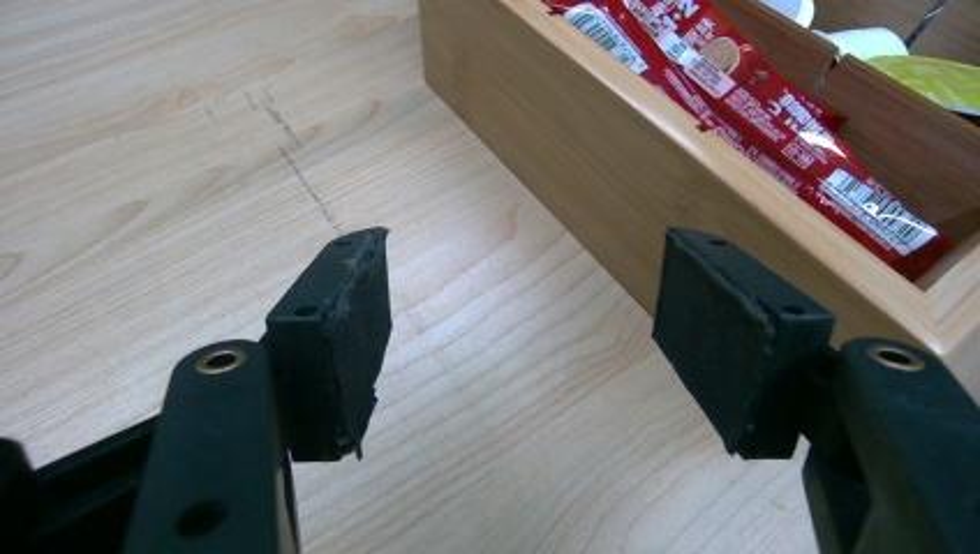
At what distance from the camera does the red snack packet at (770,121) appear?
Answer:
16.8 centimeters
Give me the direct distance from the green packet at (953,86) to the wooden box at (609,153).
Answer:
11.3 centimeters
